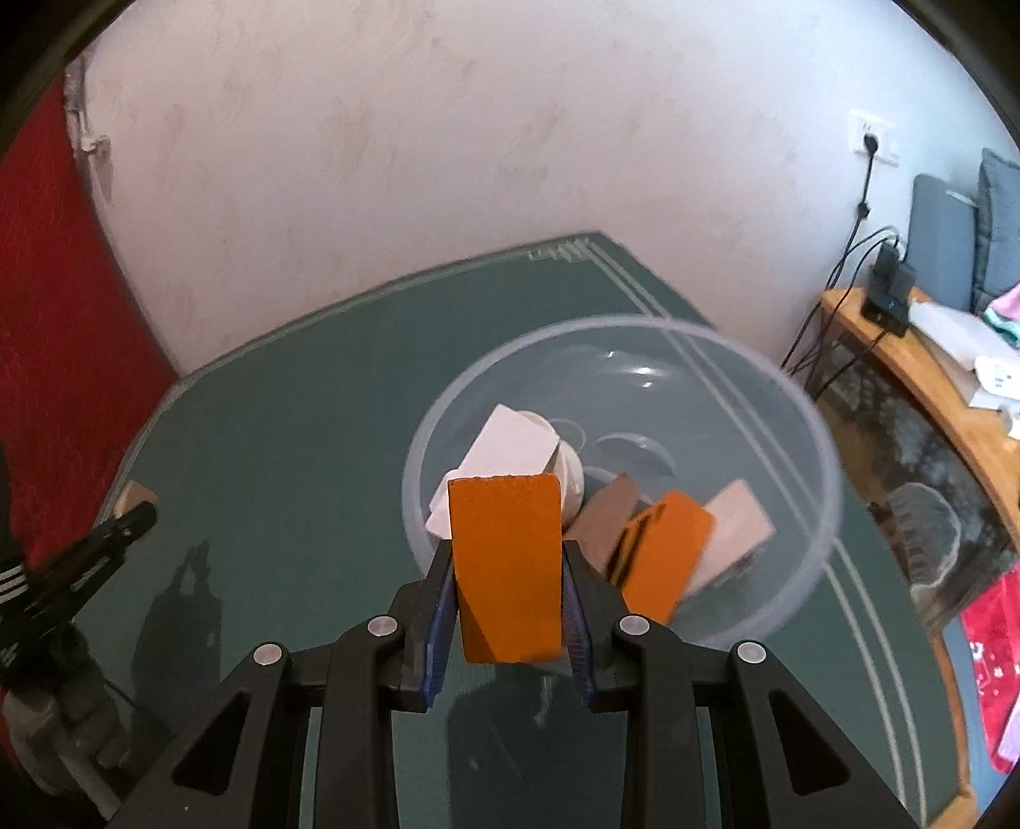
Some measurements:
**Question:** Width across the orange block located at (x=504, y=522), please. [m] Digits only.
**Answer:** 0.029

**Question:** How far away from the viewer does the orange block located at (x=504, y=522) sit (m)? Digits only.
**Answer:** 0.102

